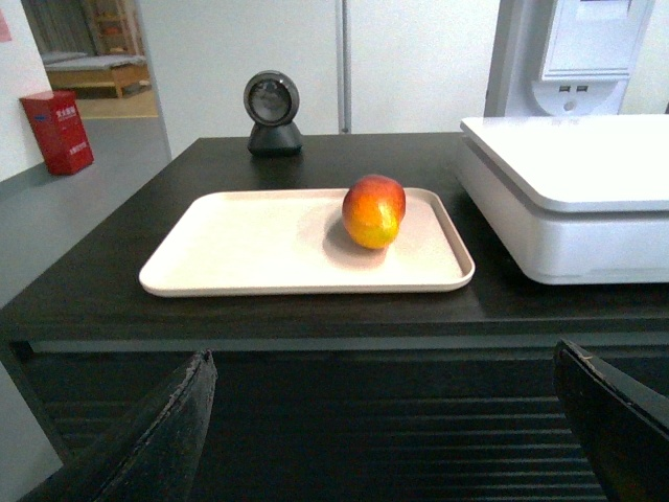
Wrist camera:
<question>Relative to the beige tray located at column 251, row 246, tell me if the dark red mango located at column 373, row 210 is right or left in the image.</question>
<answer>right</answer>
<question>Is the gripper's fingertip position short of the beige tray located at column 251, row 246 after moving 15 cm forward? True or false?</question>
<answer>True</answer>
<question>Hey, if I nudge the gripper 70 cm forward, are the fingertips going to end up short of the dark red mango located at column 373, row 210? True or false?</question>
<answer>False</answer>
